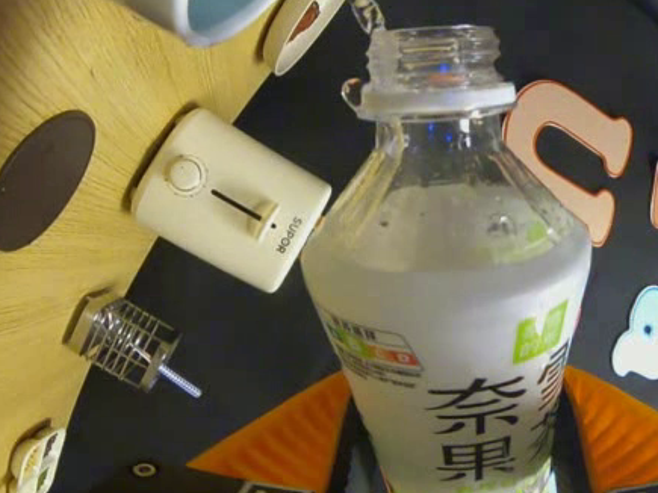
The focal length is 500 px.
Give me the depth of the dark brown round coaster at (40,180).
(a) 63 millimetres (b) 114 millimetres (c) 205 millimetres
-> (c) 205 millimetres
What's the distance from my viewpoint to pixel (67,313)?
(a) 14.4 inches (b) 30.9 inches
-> (a) 14.4 inches
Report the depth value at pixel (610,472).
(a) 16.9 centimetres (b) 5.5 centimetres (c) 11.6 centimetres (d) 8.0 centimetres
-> (d) 8.0 centimetres
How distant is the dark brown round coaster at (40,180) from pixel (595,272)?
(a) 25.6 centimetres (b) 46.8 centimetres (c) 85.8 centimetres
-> (c) 85.8 centimetres
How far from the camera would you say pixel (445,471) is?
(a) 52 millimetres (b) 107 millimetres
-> (b) 107 millimetres
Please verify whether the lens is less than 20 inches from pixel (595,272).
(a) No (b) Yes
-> (a) No
